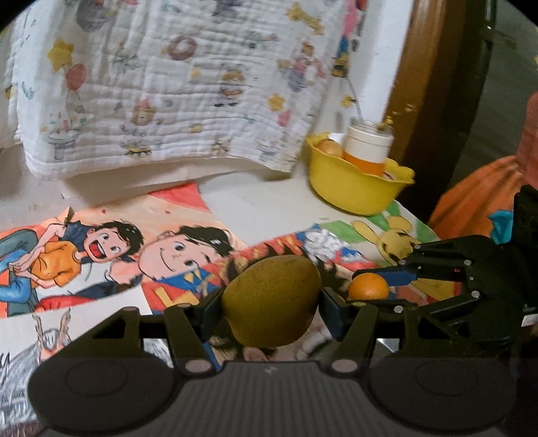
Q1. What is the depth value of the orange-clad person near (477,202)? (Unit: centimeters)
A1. 51.4 cm

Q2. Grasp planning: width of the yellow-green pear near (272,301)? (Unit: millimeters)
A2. 57 mm

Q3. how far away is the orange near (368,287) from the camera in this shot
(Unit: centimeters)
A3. 18.7 cm

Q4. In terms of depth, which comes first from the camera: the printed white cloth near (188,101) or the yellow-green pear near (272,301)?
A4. The yellow-green pear

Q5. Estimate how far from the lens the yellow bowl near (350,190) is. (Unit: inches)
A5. 15.5 in

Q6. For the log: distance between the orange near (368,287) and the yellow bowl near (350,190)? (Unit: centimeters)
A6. 24.1 cm

